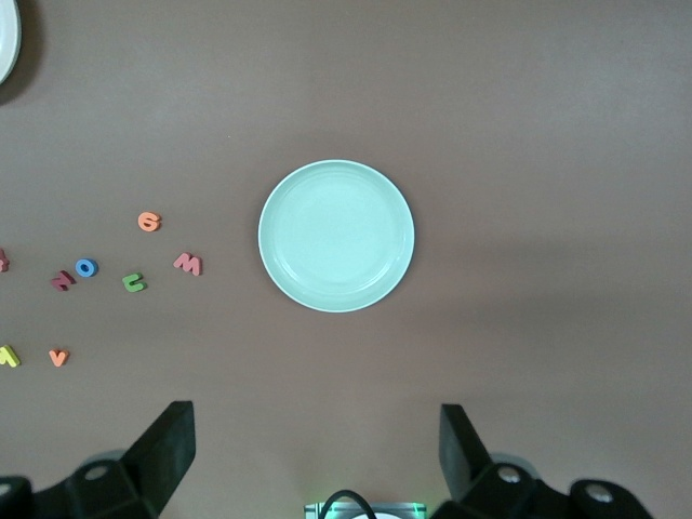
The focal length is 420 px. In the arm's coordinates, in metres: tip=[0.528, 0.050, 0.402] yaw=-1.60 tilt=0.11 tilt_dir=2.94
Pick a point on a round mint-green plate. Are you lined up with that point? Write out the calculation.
Round mint-green plate: at (335, 221)
Spot straight below the gripper: (343, 237)
Error right in the picture ≈ -0.010 m
Error up in the picture ≈ 0.023 m
Picture right, in the arm's axes = (cos(yaw), sin(yaw)) = (cos(-1.60), sin(-1.60)) = (-0.029, -1.000)
Picture up, in the arm's axes = (-sin(yaw), cos(yaw)) = (1.000, -0.029)
Move = error right × picture right + error up × picture up = -0.010 × (-0.029, -1.000) + 0.023 × (1.000, -0.029) = (0.023, 0.009) m
Target = tip + move = (0.528, 0.050) + (0.023, 0.009) = (0.551, 0.059) m
Length of the move = √(0.023² + 0.009²) = 0.025 m
Lined up (within 0.02 m)? 0.025 ≥ 0.02, so no
